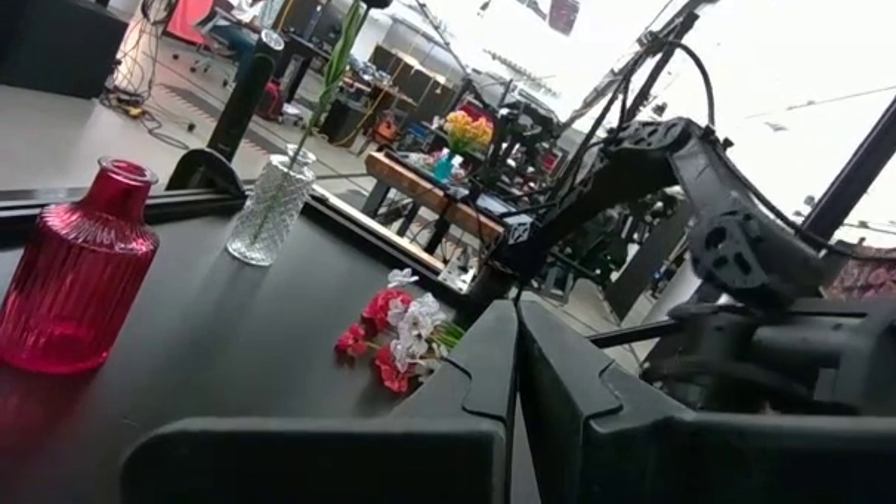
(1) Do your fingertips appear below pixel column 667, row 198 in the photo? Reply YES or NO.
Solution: YES
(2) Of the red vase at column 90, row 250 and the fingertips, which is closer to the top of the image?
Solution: the red vase at column 90, row 250
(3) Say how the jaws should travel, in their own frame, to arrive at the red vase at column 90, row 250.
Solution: 0.23 meters to the left, 0.04 meters down, 0.15 meters forward
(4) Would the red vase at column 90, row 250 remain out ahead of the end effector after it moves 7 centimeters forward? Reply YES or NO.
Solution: YES
